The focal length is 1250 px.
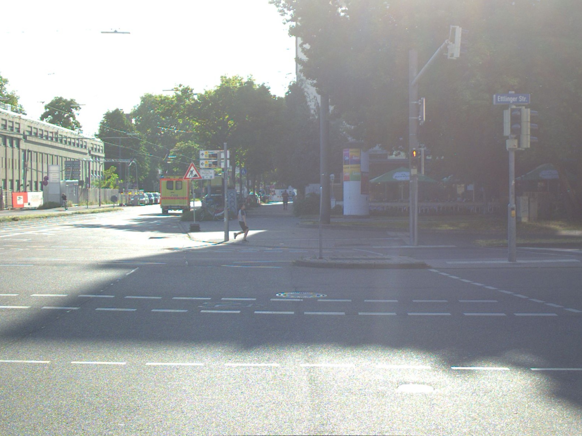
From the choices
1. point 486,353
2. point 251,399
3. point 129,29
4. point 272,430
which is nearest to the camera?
point 272,430

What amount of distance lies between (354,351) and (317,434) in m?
4.38

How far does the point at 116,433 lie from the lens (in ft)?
27.0

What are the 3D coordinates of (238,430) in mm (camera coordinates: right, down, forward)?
(-351, 1410, 8317)

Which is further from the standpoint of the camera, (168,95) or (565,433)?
(168,95)

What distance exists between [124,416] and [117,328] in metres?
5.66

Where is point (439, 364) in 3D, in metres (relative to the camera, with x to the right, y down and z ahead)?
(1.40, 1.38, 11.73)

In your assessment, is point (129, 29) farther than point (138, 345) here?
Yes

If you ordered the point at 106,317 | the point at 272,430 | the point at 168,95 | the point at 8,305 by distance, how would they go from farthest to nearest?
the point at 168,95
the point at 8,305
the point at 106,317
the point at 272,430

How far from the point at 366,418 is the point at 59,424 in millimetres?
2153

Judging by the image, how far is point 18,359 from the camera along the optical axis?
11.6m

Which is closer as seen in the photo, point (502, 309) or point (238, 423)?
point (238, 423)

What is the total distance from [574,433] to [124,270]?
15.9m

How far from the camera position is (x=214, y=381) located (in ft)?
34.2

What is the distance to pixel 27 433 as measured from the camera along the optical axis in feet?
26.6

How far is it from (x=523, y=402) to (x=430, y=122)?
1282 inches

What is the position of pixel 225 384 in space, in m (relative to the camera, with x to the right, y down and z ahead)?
(-0.55, 1.38, 10.38)

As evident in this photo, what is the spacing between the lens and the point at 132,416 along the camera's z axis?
29.0 ft

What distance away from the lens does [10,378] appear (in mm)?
10586

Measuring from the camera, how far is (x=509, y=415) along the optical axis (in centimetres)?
918

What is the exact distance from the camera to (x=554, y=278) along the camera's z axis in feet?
71.9

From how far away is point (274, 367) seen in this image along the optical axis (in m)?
11.4

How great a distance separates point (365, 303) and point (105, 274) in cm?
636
